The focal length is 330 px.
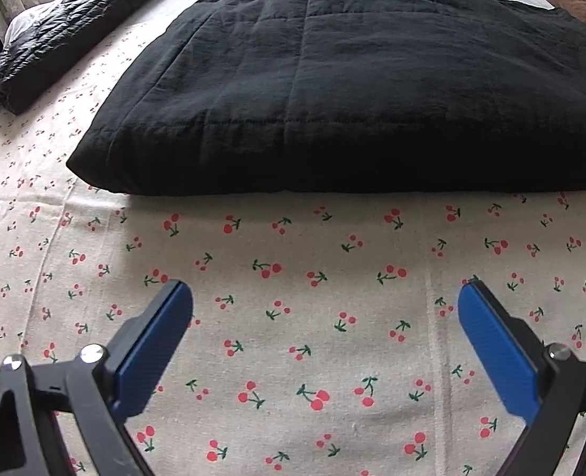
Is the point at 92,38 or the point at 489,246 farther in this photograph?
the point at 92,38

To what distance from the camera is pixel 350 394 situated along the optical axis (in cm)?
17.6

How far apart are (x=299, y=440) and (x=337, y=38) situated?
311 millimetres

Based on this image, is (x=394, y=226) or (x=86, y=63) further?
(x=86, y=63)

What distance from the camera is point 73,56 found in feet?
1.209

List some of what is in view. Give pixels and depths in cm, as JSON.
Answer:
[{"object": "cherry-print sheet", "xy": [315, 337], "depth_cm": 19.3}]

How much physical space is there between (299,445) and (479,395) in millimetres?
115

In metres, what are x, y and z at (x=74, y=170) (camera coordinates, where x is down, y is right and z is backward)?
(-0.047, -0.175, -0.213)

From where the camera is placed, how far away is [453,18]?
10.11 inches

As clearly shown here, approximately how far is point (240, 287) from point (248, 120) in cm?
11.0

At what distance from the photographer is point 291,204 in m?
0.232

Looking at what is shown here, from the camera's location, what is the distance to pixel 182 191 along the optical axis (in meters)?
0.229

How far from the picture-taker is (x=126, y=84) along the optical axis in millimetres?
246

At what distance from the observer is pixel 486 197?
21.9 cm

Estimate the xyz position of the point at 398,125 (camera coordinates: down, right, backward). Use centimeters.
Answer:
(-7.3, 6.9, -19.6)

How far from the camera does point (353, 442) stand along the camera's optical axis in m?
0.163

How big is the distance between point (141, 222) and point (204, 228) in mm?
56

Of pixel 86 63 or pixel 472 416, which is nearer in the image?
pixel 472 416
